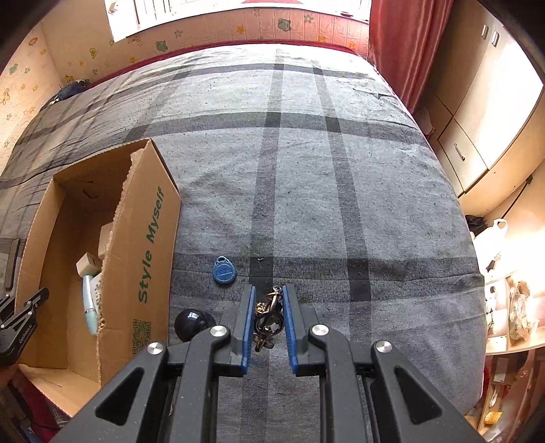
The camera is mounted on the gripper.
Comparing the spot at pixel (x=382, y=166) and the spot at pixel (x=212, y=92), the more distant object is the spot at pixel (x=212, y=92).
The Euclidean distance from the spot at pixel (x=306, y=362) to the spot at pixel (x=291, y=257) measures 7.2 inches.
Seen from the camera, the spot at pixel (x=115, y=155) lies at a depth of 7.6 inches.
Of the spot at pixel (x=306, y=362) and the spot at pixel (x=346, y=288), the lower depth value goes to the spot at pixel (x=306, y=362).
The depth of the spot at pixel (x=433, y=172) is 11.6 inches.
In camera coordinates, the spot at pixel (x=291, y=257) has a depth of 9.7 inches.
